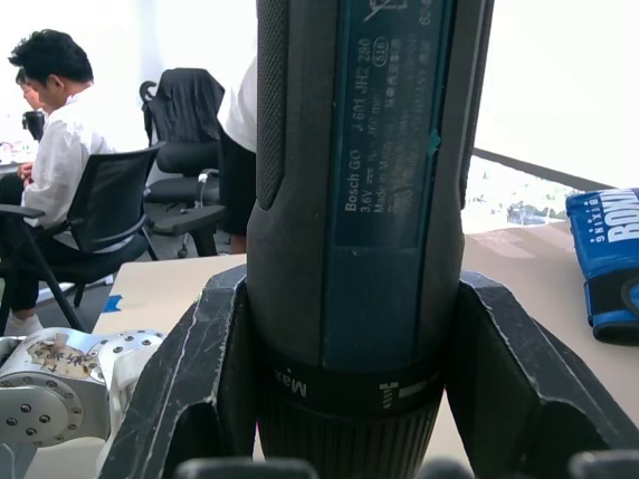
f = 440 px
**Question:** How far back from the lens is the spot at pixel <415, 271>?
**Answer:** 6.7 cm

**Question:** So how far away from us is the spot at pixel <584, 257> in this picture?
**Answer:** 53.2 cm

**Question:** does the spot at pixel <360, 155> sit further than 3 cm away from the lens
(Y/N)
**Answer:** Y

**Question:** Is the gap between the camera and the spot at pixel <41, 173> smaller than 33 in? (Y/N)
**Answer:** N

